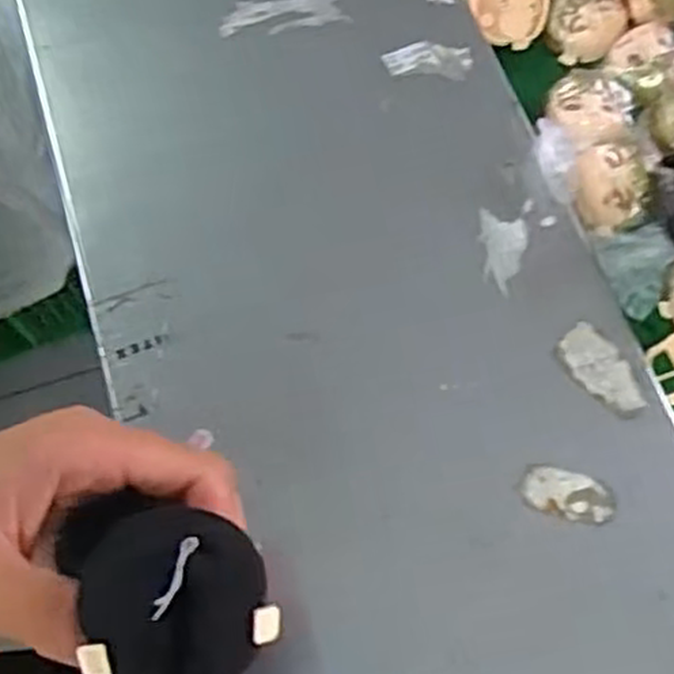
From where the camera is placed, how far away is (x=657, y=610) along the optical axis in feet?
1.216

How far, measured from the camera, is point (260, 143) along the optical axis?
1.514 feet

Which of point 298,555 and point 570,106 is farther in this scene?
point 570,106

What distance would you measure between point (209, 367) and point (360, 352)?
70 mm

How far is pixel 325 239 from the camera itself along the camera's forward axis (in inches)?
17.23

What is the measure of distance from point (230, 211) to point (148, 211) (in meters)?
0.041

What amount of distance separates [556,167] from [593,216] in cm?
4.3

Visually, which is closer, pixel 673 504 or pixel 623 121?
pixel 673 504

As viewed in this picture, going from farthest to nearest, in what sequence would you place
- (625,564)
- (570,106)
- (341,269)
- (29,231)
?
(29,231) > (570,106) > (341,269) > (625,564)

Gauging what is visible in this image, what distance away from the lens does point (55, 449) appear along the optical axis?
0.902ft

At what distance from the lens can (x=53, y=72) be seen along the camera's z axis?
1.582ft

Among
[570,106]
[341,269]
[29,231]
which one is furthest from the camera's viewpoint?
[29,231]

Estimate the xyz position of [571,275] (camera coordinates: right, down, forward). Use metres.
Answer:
(0.114, -0.030, 0.428)

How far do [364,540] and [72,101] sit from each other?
10.94 inches

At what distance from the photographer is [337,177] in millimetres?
451

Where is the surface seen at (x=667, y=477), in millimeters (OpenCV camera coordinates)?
(146, 62, 388)

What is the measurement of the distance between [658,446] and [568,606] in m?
0.082

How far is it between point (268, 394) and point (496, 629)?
0.141 meters

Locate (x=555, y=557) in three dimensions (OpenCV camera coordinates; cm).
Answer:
(9.4, 9.4, 38.1)

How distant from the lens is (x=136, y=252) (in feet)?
1.425

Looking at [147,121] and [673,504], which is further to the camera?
[147,121]

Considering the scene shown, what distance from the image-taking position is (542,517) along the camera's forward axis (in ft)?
1.271

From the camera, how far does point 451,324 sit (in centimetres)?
42.0
